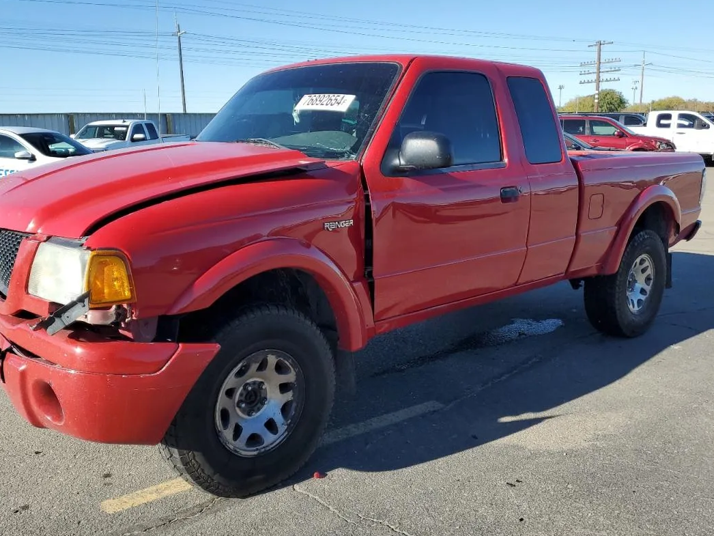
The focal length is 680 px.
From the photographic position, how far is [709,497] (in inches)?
124

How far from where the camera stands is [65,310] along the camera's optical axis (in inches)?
96.5

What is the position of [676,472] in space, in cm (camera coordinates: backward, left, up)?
(-338, -157, -100)

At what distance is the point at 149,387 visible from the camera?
2492 millimetres

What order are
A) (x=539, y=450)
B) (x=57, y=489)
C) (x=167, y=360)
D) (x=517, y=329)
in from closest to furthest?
(x=167, y=360) → (x=57, y=489) → (x=539, y=450) → (x=517, y=329)

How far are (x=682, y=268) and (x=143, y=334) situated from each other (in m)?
7.62

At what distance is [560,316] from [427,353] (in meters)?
1.74

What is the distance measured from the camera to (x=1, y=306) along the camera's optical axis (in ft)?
9.46

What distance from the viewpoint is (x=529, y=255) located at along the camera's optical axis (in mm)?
4352

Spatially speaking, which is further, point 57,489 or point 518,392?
point 518,392

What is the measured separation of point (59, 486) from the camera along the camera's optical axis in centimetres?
305

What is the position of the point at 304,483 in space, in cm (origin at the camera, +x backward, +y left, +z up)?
(-316, 25, -101)

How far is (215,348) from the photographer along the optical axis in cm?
262

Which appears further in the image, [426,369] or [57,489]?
[426,369]

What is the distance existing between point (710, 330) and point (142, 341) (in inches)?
199

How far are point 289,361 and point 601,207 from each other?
9.62 ft

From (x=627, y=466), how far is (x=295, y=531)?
173 centimetres

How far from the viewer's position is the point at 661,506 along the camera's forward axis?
120 inches

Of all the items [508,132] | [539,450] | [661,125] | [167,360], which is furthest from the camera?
[661,125]

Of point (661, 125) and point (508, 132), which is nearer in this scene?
point (508, 132)

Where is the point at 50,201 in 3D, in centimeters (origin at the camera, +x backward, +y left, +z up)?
(-273, 126, 27)

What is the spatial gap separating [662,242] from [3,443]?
5058 mm

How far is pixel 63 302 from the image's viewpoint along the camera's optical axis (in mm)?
2553
